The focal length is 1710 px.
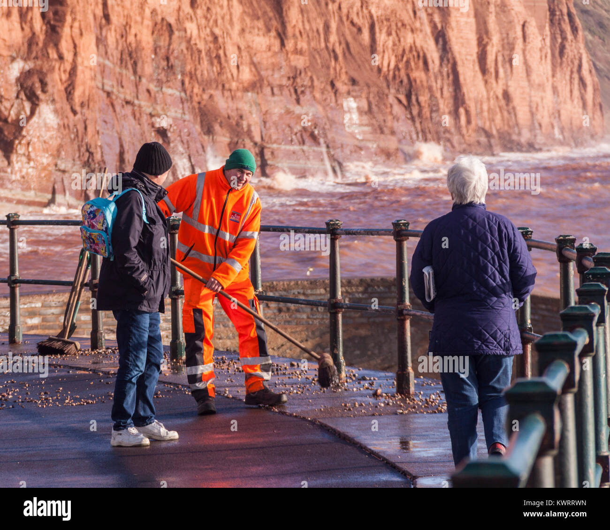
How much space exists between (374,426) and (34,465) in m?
2.42

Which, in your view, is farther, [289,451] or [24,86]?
[24,86]

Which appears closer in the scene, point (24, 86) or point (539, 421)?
point (539, 421)

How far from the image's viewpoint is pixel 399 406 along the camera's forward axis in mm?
11969

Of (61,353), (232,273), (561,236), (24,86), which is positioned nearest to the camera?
(561,236)

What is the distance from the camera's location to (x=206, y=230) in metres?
11.5

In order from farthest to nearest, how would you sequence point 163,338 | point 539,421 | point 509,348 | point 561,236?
1. point 163,338
2. point 561,236
3. point 509,348
4. point 539,421

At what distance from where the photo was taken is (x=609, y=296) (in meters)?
7.70

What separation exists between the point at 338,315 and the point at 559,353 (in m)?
9.06

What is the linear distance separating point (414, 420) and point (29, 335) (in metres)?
10.1

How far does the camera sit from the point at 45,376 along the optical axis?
1452 centimetres

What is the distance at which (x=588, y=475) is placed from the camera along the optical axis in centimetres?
603

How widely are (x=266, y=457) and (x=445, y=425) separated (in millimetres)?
1898

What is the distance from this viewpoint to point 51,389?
13.6 m

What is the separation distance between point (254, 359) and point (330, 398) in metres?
0.83

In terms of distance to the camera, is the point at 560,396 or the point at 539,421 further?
the point at 560,396

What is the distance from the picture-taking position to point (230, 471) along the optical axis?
28.6 feet

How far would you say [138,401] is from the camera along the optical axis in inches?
401

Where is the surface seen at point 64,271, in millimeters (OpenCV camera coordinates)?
(-8554, 225, 60844)

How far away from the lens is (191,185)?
451 inches

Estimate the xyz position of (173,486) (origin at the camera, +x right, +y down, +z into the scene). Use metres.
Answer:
(-0.63, 1.06, 8.17)

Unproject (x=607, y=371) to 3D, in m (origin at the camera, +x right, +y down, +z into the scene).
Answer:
(1.35, 0.47, 7.64)
